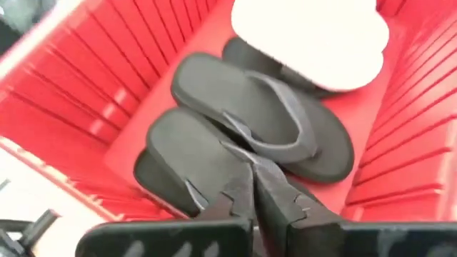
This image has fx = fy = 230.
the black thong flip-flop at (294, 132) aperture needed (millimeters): 93
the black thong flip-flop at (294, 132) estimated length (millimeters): 285
